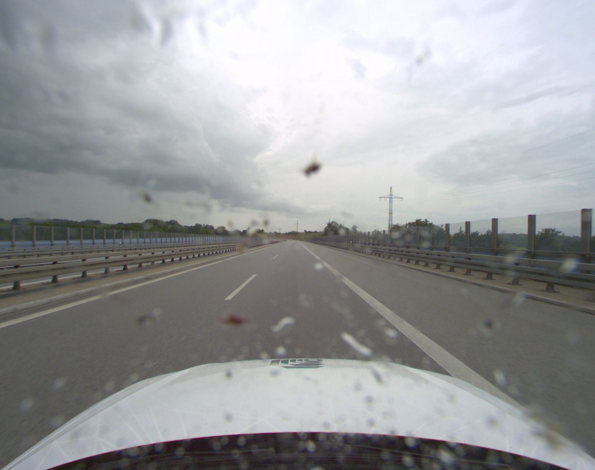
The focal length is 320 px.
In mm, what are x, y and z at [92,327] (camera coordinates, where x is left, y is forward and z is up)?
(3651, 5636, -1626)

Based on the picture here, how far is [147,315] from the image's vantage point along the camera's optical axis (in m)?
6.51

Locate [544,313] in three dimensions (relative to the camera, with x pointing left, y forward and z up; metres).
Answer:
(-4.86, 6.44, -1.52)

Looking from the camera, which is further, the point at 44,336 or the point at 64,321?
the point at 64,321

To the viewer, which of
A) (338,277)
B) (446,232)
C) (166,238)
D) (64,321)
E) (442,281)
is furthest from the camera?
(166,238)

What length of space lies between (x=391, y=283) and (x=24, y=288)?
10.8 m

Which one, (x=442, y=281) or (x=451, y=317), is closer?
(x=451, y=317)

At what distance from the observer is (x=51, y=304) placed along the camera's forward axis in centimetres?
769

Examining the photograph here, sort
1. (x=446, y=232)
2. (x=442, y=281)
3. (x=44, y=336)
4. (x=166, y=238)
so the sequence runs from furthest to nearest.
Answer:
(x=166, y=238), (x=446, y=232), (x=442, y=281), (x=44, y=336)

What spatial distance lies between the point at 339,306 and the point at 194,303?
351 centimetres

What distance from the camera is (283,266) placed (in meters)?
18.1

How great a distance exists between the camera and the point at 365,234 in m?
36.8

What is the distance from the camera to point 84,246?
3333 centimetres

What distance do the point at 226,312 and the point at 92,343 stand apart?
99.2 inches

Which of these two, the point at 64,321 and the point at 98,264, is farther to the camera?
the point at 98,264

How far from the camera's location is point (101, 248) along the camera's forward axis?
33688 mm

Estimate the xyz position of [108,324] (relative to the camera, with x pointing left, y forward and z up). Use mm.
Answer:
(3497, 5880, -1630)

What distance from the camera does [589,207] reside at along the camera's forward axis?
885 cm

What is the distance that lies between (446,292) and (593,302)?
2946 mm

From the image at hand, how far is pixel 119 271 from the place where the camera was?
43.6ft

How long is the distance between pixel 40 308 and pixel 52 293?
1393mm

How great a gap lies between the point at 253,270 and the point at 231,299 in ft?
24.7

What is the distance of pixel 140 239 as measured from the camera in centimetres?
4537
